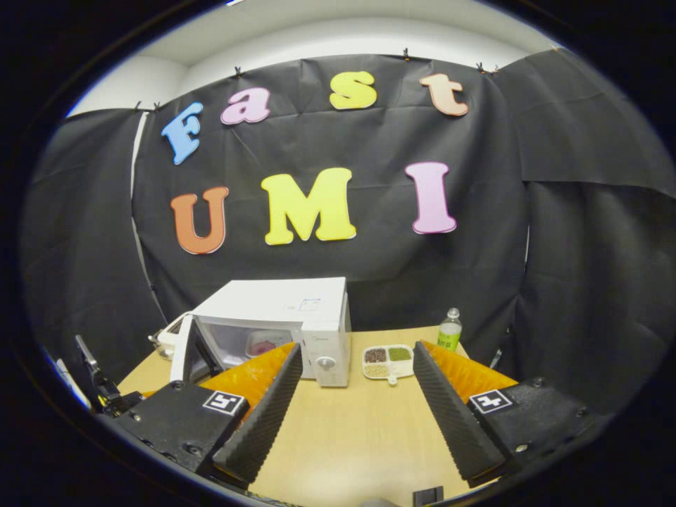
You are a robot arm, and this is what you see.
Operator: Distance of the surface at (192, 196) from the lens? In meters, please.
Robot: I'd estimate 0.800 meters.
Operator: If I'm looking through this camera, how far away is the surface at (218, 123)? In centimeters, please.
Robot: Looks like 70.9 centimeters.
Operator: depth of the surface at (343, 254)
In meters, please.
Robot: Around 0.858 meters.
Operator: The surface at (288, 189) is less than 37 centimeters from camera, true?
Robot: No
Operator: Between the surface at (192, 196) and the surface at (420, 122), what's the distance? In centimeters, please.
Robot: Roughly 99.2 centimeters in a straight line.
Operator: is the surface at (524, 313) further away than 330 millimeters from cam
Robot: Yes
